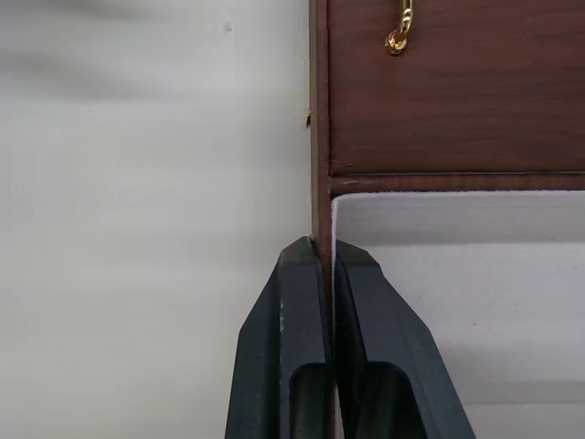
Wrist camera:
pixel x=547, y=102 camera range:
8.9cm.
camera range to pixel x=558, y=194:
10.7cm.
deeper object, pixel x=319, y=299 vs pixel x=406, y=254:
Pixel x=406, y=254.
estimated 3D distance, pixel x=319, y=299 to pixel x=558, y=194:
9.0cm.
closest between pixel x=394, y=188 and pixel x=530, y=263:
Pixel x=394, y=188.
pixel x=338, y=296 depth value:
7.6cm.
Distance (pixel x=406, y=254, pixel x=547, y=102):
5.4cm.
